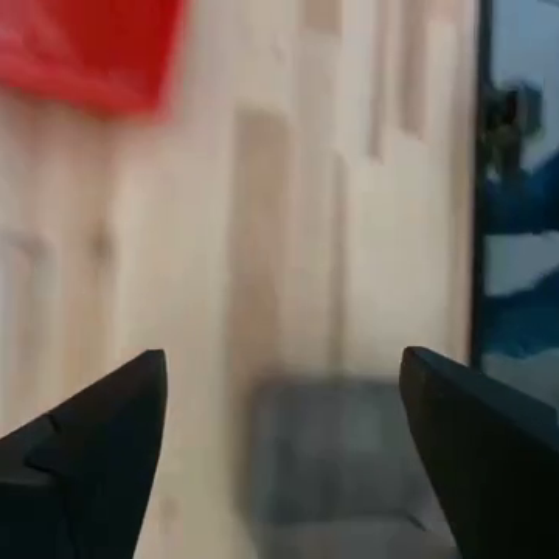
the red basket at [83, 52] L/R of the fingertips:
left
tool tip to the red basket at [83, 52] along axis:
295mm
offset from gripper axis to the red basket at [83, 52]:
left by 122mm; up by 90mm
